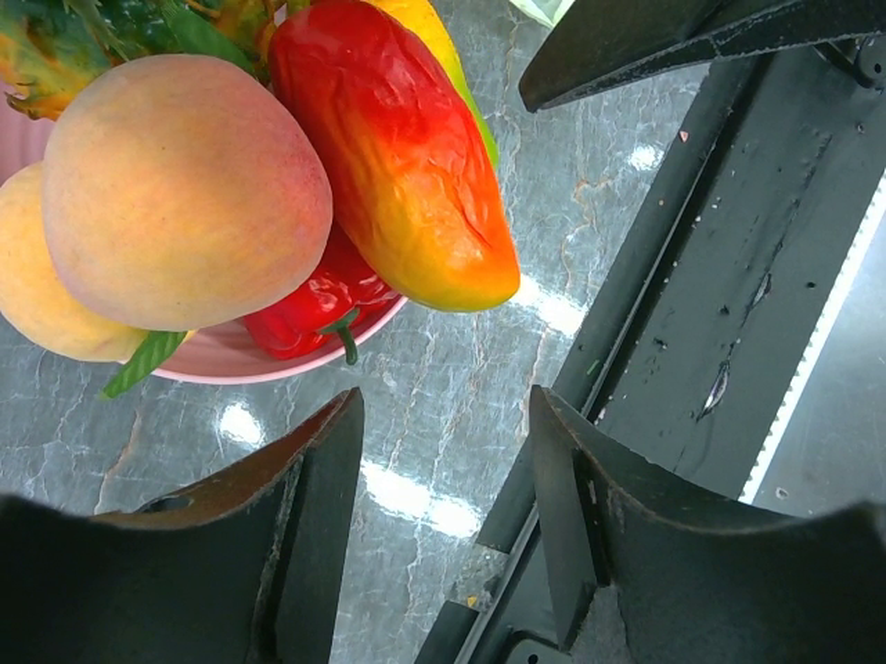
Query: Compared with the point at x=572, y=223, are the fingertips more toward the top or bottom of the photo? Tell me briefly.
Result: The fingertips are closer to the bottom edge than the point at x=572, y=223.
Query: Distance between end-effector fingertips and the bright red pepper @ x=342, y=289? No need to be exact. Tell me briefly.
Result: roughly 76 millimetres
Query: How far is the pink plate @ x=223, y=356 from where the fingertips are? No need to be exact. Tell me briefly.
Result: 140 millimetres from the fingertips.
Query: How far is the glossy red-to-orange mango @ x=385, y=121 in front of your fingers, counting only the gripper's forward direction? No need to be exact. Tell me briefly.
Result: 69 millimetres in the pointing direction.
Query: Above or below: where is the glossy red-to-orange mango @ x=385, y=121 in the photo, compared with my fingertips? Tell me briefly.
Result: In the photo, the glossy red-to-orange mango @ x=385, y=121 is above the fingertips.
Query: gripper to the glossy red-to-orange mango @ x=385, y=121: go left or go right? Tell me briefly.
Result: The glossy red-to-orange mango @ x=385, y=121? left.
